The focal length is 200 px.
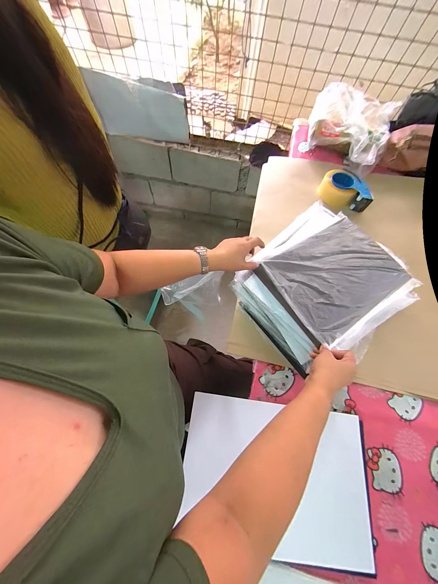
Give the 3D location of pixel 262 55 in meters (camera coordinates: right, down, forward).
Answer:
(0.162, -0.880, 0.760)

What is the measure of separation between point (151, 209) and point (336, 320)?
4.568 feet

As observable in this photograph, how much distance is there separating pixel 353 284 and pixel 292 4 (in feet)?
2.937

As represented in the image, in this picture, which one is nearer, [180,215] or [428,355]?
[428,355]

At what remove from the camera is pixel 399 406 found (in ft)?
1.603

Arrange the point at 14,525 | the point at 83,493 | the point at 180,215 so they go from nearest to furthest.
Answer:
1. the point at 14,525
2. the point at 83,493
3. the point at 180,215

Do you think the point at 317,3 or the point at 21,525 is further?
the point at 317,3

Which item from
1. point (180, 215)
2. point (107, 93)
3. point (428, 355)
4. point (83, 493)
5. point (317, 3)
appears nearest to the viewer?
point (83, 493)

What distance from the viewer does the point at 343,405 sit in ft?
1.586

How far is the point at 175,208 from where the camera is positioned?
1.443m

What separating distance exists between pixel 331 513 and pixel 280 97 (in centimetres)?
133.6

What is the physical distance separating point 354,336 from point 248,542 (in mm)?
417

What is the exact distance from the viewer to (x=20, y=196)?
31.3cm

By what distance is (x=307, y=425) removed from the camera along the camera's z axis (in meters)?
0.294

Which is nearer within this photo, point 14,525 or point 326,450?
point 14,525

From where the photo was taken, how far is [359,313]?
0.495 meters

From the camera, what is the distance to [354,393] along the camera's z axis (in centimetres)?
49.5

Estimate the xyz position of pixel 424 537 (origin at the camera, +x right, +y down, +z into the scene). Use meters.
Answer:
(0.406, 0.484, 0.403)

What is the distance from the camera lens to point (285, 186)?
72.7 centimetres

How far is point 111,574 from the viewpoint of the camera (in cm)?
13.5

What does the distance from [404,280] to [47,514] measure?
754 millimetres

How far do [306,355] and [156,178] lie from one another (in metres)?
1.297

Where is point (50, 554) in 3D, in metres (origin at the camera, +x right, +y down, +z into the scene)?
(-0.099, 0.154, 0.120)
